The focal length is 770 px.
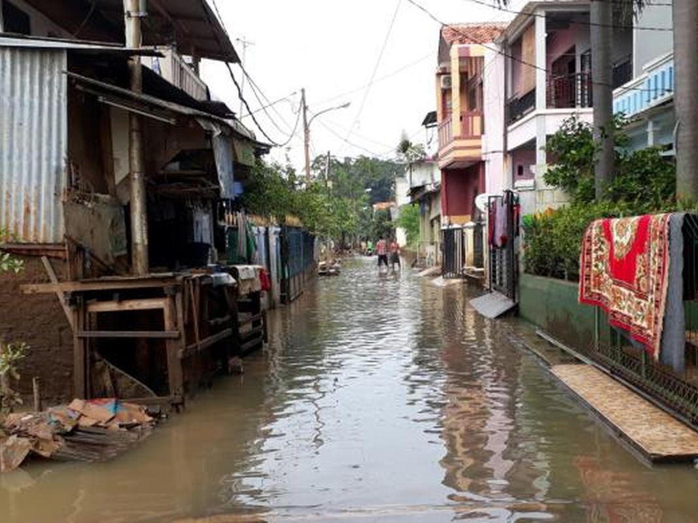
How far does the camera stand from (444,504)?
206 inches

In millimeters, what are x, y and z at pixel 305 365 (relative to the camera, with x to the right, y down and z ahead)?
(-629, 1520, 11212)

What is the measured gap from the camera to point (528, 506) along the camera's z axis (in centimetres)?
513

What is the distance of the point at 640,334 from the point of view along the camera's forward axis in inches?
275

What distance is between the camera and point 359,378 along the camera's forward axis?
9.98 metres

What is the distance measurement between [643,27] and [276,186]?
942cm

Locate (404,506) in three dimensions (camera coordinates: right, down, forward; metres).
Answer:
(0.38, 1.66, 5.20)

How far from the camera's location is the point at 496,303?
58.1 ft

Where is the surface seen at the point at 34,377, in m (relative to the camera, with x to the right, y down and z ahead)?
(-3.47, 1.28, 8.49)

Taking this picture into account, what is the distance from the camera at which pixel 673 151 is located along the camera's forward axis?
15104 mm

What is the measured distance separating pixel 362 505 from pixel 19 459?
9.72 ft

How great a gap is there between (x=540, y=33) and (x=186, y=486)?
19.2 m

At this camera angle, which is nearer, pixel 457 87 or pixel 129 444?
pixel 129 444

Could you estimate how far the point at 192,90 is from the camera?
1485 centimetres

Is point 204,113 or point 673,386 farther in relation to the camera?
point 204,113

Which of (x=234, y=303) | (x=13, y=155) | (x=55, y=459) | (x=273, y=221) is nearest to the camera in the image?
(x=55, y=459)

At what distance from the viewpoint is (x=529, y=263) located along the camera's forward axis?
15.4 metres

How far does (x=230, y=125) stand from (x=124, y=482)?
522cm

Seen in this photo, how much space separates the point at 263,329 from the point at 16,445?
7065mm

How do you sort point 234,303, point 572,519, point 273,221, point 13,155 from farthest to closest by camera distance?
point 273,221
point 234,303
point 13,155
point 572,519

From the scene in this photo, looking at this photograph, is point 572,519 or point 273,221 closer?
point 572,519

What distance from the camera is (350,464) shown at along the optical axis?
20.5 feet

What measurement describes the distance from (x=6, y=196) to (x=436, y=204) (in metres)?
35.6
